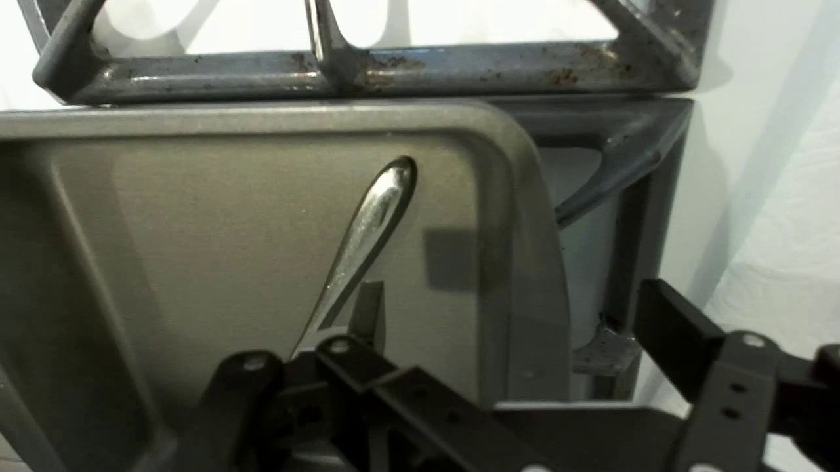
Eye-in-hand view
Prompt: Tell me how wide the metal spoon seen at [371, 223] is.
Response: Roughly 0.015 meters.

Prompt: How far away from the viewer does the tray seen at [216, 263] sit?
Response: Roughly 0.211 meters.

